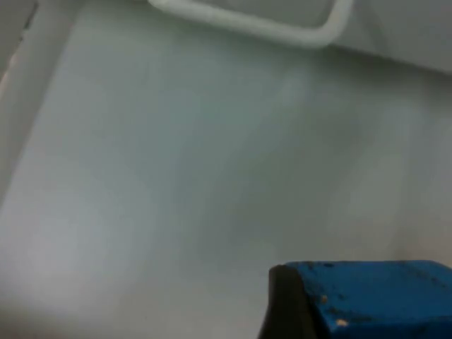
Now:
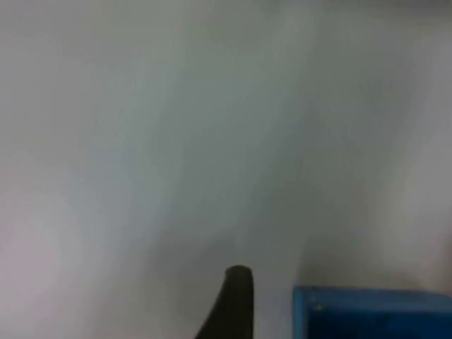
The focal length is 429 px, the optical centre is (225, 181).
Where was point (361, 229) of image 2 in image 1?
[325, 232]
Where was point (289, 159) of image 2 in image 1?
[280, 180]
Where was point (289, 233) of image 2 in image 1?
[276, 230]
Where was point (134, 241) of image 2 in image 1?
[170, 227]
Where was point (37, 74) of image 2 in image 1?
[115, 110]
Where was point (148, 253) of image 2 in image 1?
[179, 236]
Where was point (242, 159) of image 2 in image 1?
[248, 178]
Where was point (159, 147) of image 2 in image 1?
[192, 164]
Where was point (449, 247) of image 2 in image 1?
[386, 250]
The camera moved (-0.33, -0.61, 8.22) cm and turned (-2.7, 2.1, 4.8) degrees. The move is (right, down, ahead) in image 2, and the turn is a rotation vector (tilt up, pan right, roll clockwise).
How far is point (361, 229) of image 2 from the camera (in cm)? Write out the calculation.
In image 1: (325, 232)
Lens distortion: small
With the camera's turn undone = (325, 232) rotated by (2.7, -2.1, -4.8) degrees = (311, 204)
Parallax in x = 311 - 361 = -50 px
Pixels from centre = 311 - 225 = 86 px
Depth = (focal length × move right - pixels from centre × move ahead) / parallax = (429 × (-0.33) - 86 × 8.22) / (-50) = (-141.57 - 706.92) / (-50) = -848.49 / (-50) = 17.0 cm
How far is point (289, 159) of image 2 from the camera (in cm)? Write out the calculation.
In image 1: (280, 180)
Lens distortion: small
With the camera's turn undone = (280, 180) rotated by (2.7, -2.1, -4.8) degrees = (263, 156)
Parallax in x = 263 - 289 = -26 px
Pixels from centre = 263 - 225 = 38 px
Depth = (focal length × move right - pixels from centre × move ahead) / parallax = (429 × (-0.33) - 38 × 8.22) / (-26) = (-141.57 - 312.36) / (-26) = -453.93 / (-26) = 17.5 cm
